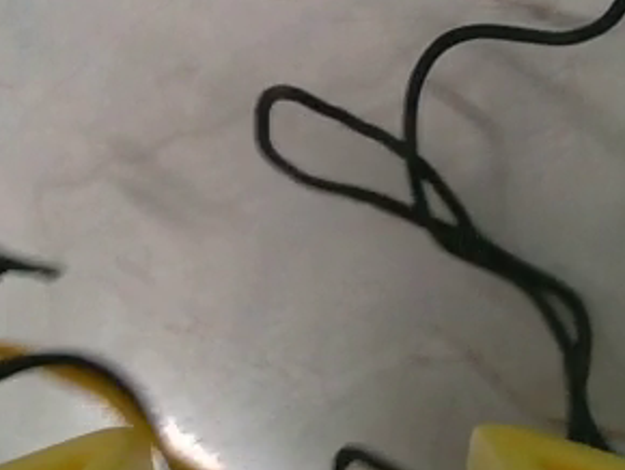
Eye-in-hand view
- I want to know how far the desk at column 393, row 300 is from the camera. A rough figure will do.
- 12 centimetres.
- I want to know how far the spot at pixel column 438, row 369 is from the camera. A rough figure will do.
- 12 centimetres.
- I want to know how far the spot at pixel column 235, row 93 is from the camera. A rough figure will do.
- 13 centimetres.
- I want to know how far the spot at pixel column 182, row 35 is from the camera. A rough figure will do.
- 13 centimetres.
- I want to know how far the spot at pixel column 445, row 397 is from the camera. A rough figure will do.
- 12 centimetres.
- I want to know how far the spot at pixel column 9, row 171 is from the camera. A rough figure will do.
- 15 centimetres.
